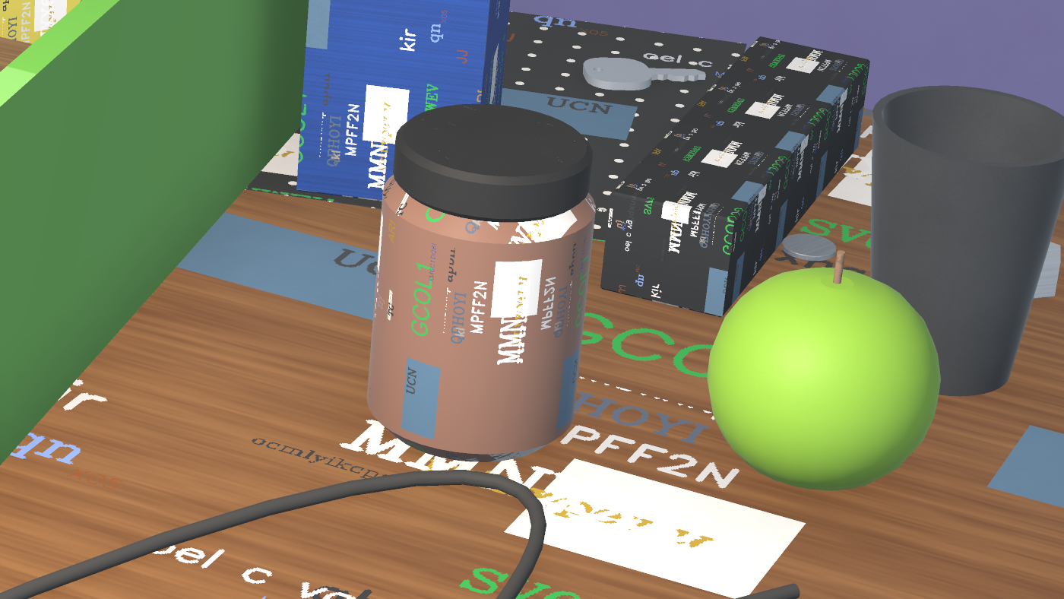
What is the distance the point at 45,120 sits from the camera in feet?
3.401

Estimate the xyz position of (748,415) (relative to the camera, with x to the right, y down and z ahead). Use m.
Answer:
(0.066, 0.035, 1.060)

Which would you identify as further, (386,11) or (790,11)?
(790,11)

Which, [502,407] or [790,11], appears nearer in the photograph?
[502,407]

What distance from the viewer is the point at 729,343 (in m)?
1.068

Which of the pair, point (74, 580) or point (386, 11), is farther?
point (386, 11)

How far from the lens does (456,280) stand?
1.052m

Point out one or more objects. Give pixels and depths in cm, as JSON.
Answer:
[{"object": "box", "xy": [734, 176], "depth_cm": 121.3}, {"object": "jar", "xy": [481, 282], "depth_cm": 105.1}]

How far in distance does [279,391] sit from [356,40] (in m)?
0.169

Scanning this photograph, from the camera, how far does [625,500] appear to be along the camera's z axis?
1.070 metres

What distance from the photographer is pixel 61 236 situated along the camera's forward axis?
3.512 ft

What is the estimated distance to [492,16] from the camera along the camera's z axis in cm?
124.5

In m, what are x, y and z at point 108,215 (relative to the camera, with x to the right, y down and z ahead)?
(-0.135, -0.027, 1.111)

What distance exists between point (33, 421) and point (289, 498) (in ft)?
0.298

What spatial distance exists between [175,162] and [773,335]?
0.756ft

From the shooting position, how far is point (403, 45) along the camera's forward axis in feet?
4.040

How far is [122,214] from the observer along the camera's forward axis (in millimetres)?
1125

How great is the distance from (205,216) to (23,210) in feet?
0.614
